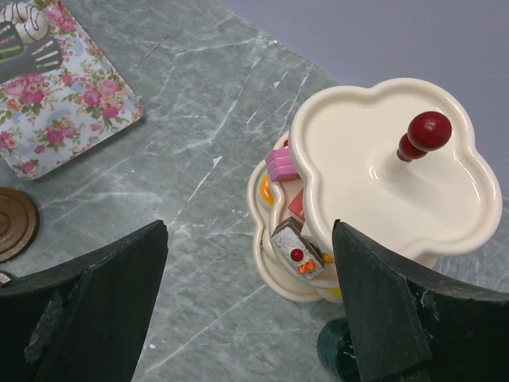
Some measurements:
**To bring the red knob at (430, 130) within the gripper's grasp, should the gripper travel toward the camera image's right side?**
Yes

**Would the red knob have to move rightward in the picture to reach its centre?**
No

